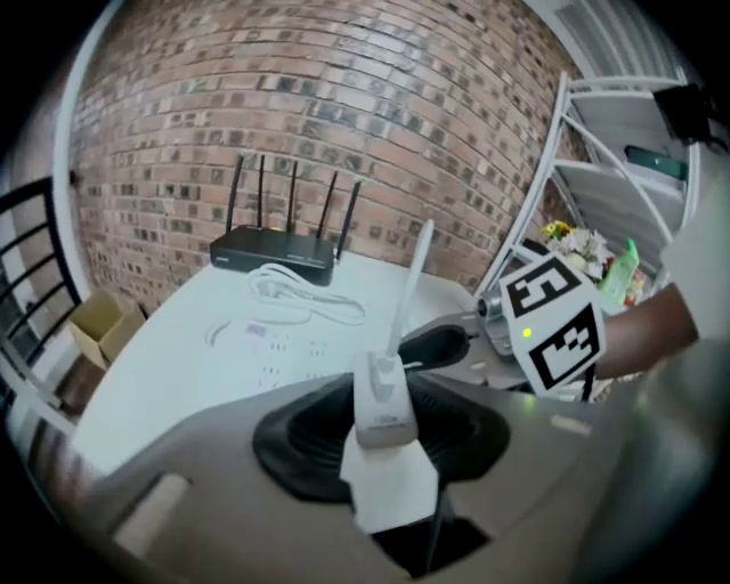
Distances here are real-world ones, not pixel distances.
**Question:** how far away is point 313,250 from point 445,402
**Answer:** It comes to 0.361 m.

**Question:** What is the depth value of point 423,310?
**Answer:** It's about 0.402 m away.

**Question:** Let me check the distance from point 318,203 to point 317,175.
**Answer:** I get 0.082 m.

**Question:** How far does the camera sit from point 233,302?
**Answer:** Close to 0.216 m.

